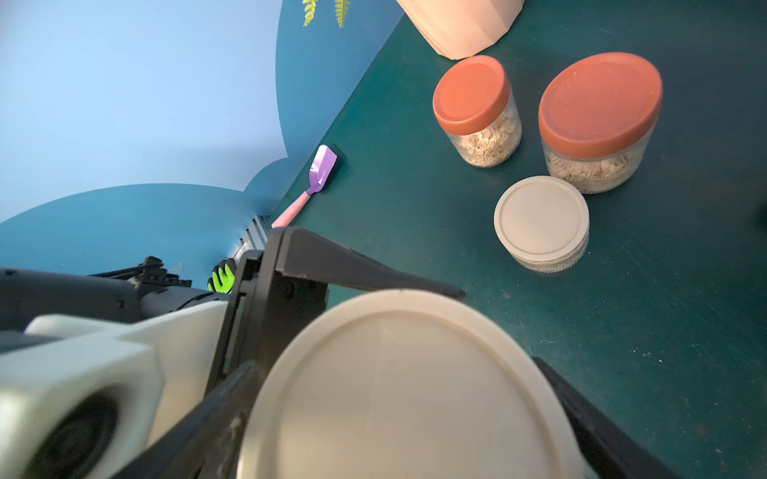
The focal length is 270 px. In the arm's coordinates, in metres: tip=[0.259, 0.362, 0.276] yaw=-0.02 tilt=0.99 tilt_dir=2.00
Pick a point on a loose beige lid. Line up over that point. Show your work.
Loose beige lid: at (541, 220)
Where the gripper would land: (515, 355)
Gap right in the image: about 0.053 m
Gap up in the image: about 0.112 m
Image right, in the arm's axes = (cos(yaw), sin(yaw)) = (cos(-0.02), sin(-0.02)) = (1.000, -0.020)
Image up, in the arm's axes = (-sin(yaw), cos(yaw)) = (0.020, 1.000)
Move = gap right * image right + gap up * image up = 0.053 * (1.000, -0.020) + 0.112 * (0.020, 1.000) = (0.055, 0.111) m
Goal = tip + move = (0.259, 0.362) + (0.055, 0.111) = (0.314, 0.473) m
Distance to move = sqrt(0.055^2 + 0.111^2) = 0.124 m
Lined up already (within 0.02 m)? 0.124 >= 0.02, so no
